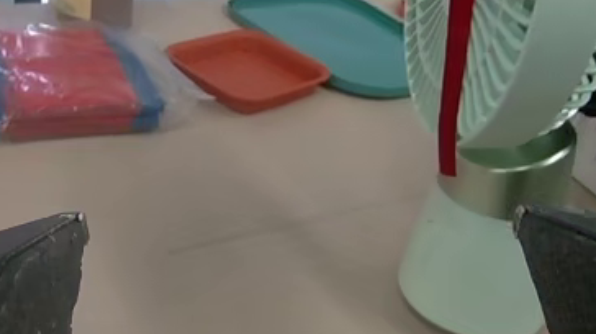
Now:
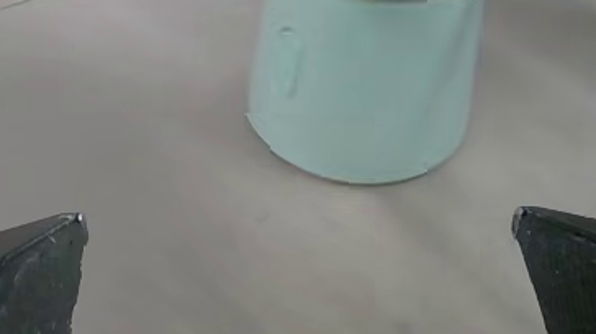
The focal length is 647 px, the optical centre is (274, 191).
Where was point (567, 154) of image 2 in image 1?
out of view
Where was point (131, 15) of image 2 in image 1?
[286, 267]
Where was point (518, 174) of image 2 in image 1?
out of view
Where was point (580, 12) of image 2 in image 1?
out of view
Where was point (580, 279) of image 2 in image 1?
on the gripper
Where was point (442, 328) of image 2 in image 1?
out of view
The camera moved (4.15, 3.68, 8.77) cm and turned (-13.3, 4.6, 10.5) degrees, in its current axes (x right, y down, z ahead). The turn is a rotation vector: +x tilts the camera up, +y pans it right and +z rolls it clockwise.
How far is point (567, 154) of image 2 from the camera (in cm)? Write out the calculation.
In image 1: out of view, so can't triangulate
Estimated depth ≈ 24.1 cm
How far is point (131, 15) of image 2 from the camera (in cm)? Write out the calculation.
In image 1: (286, 267)
Lens distortion: small
With the camera's turn undone = (286, 267) rotated by (13.3, -4.6, -10.5) degrees = (234, 118)
Parallax in x = 234 - 131 = 103 px
Pixels from centre = 234 - 274 = -40 px
Depth = (focal length * move right - pixels from centre * move ahead) / parallax = (647 * 4.15 - (-40) * 8.77) / 103 = (2685.05 - (-350.8)) / 103 = 3035.85 / 103 = 29.5 cm
